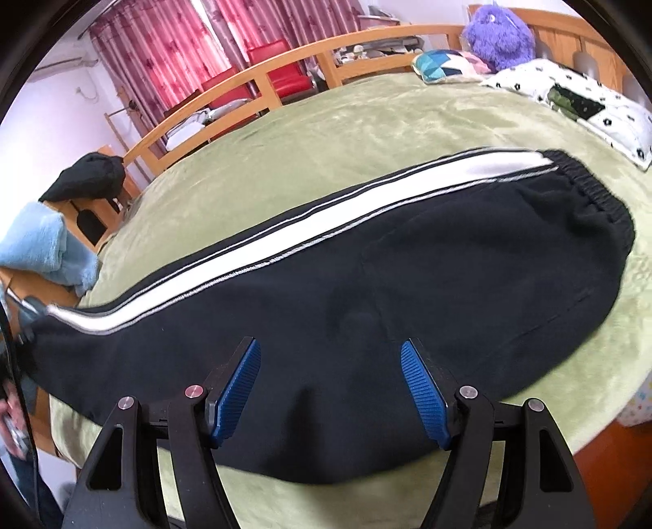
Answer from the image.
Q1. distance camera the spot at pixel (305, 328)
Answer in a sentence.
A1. The camera depth at the spot at pixel (305, 328) is 8.2 inches.

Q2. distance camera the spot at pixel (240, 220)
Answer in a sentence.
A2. The camera depth at the spot at pixel (240, 220) is 15.6 inches.

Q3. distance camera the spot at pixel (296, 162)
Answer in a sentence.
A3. The camera depth at the spot at pixel (296, 162) is 18.4 inches.

